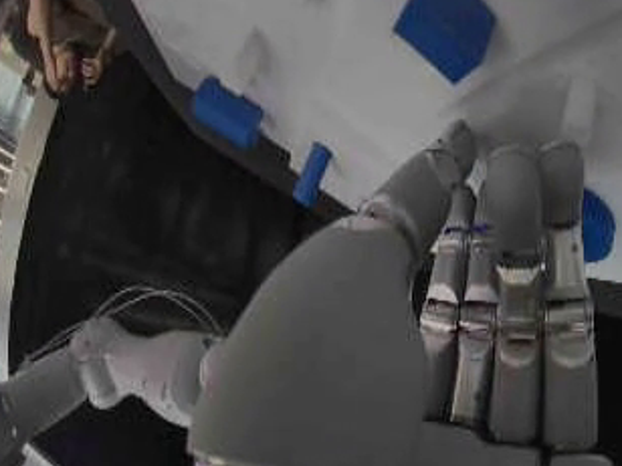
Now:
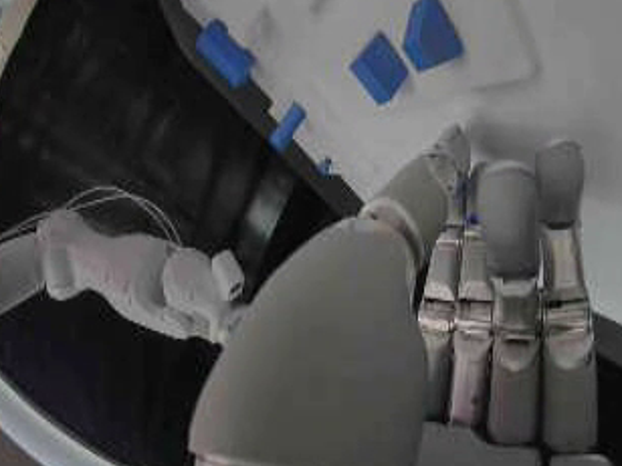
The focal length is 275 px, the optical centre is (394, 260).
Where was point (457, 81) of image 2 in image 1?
[589, 3]
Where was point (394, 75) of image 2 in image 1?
[480, 21]
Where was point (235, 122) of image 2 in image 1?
[262, 191]
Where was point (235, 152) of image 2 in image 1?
[268, 221]
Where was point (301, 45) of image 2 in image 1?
[309, 59]
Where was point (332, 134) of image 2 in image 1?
[371, 170]
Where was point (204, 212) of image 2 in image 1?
[247, 289]
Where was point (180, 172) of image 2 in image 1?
[216, 255]
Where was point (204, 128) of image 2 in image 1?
[233, 205]
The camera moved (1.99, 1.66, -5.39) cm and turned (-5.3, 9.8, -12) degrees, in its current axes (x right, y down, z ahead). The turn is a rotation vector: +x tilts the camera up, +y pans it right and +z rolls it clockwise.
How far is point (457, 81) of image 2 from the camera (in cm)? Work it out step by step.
In image 1: (589, 3)
Lens distortion: too large to triangulate
Estimated depth ≈ 9.9 cm
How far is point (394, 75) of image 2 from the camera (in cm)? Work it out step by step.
In image 1: (480, 21)
Lens distortion: too large to triangulate
Estimated depth ≈ 10.7 cm
